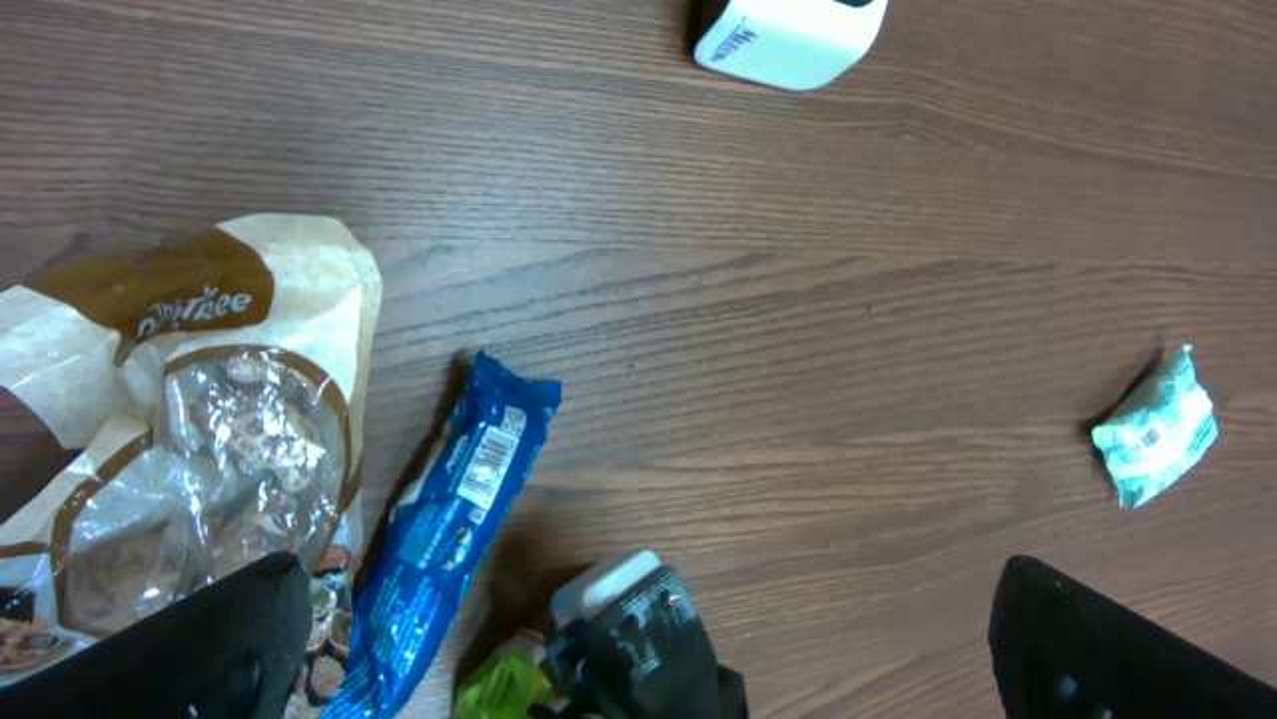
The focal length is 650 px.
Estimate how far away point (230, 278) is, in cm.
24.9
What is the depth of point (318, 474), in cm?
26.5
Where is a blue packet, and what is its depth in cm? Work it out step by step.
Pixel: (453, 506)
Edge pixels: (390, 523), (475, 567)
Apparent size = √((475 − 390)² + (567 − 523)²) = 96 px
Physical size ≈ 4.4 cm
Depth = focal length × physical size ÷ apparent size = 650 × 4.4 ÷ 96 = 29.8 cm
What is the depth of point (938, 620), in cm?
47.1
